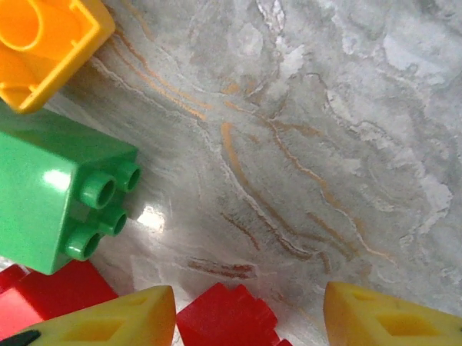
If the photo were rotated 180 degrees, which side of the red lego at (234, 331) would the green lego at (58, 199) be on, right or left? Right
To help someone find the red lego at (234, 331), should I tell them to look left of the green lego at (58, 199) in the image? No
